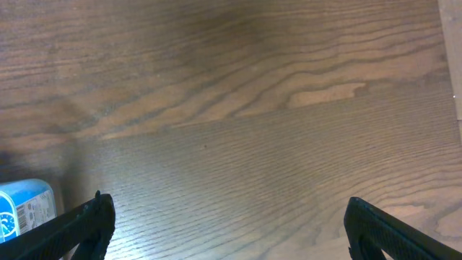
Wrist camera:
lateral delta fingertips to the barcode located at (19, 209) 0.175 m left
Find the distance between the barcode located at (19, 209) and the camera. 0.194 m
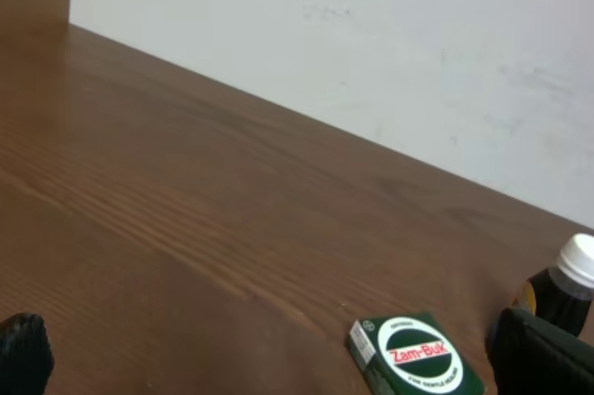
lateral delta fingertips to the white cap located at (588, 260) 0.200 m right
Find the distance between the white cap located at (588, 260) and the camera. 0.282 m
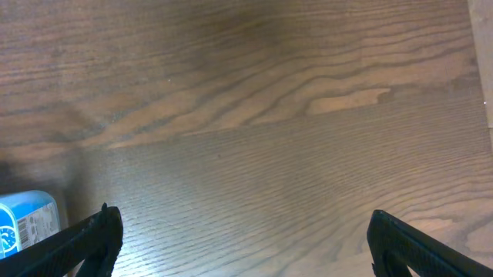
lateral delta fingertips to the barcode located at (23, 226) 0.174 m left
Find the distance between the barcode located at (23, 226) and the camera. 0.195 m
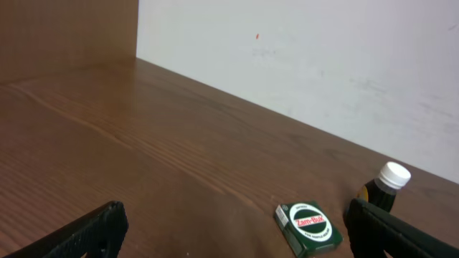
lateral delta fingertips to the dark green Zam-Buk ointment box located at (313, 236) 0.098 m right
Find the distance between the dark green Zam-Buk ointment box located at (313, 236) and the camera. 0.277 m
